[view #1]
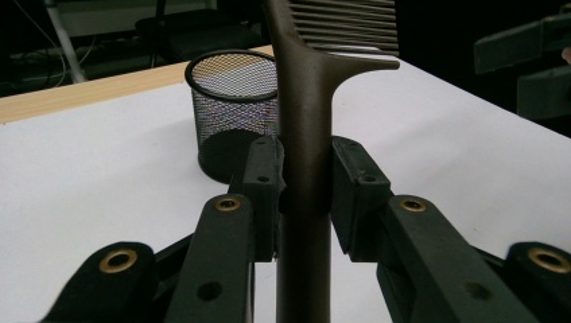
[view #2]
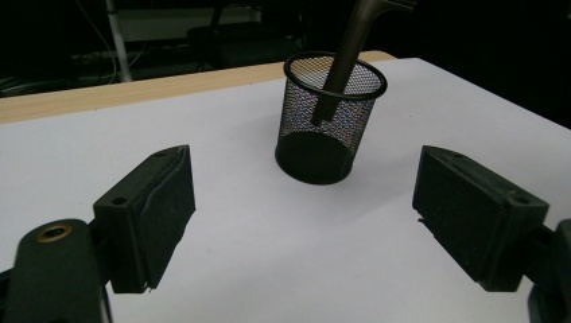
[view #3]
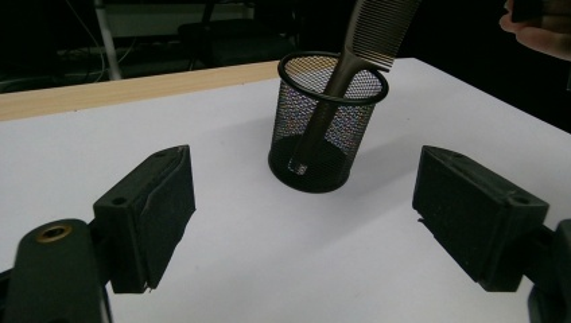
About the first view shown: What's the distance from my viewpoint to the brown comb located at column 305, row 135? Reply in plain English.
It's about 8.8 centimetres away.
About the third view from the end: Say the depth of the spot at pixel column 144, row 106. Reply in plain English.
I'd say 36.3 centimetres.
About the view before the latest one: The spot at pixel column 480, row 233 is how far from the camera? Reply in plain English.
The depth is 7.5 centimetres.
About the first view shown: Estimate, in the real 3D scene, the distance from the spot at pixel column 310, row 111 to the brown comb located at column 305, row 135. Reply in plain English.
It's about 0.7 centimetres.
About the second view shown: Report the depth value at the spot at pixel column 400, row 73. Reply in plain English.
Looks like 53.6 centimetres.
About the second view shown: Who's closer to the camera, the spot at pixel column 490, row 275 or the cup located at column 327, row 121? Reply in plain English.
I'd say the spot at pixel column 490, row 275.
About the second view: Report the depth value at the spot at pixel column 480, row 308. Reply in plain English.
About 21.0 centimetres.
